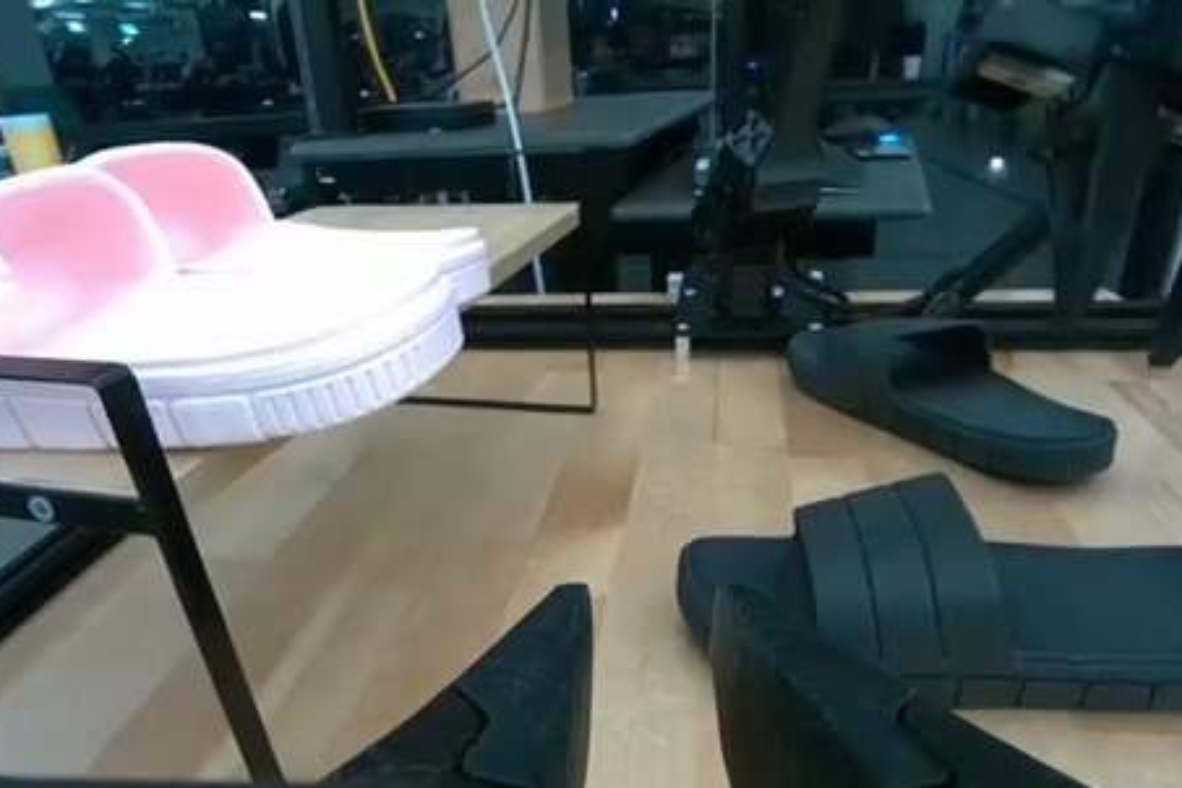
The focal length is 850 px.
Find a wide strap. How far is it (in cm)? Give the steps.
Position in the image: (898, 559)
Opposite edges: (814, 607), (992, 565)
Size in the image = √((992 - 814)² + (607 - 565)²) = 183 px
Real size ≈ 6.7 cm
Depth = focal length · real size / size in the image = 850 · 6.7 / 183 = 31.1 cm
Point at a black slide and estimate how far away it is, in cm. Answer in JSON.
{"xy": [1003, 624], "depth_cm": 31.3}
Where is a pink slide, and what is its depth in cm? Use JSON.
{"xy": [267, 353], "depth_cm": 22.0}
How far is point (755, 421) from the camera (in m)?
0.586
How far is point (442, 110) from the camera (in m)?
1.123
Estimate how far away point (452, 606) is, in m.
0.415
